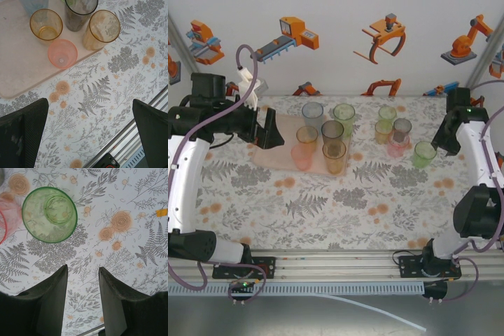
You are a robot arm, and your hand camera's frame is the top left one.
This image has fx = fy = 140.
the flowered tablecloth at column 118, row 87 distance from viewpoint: 498 mm
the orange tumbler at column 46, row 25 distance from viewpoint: 435 mm
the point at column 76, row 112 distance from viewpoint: 465 mm
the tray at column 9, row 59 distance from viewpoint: 423 mm
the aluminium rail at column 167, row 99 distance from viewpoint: 541 mm
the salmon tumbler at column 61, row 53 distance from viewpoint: 448 mm
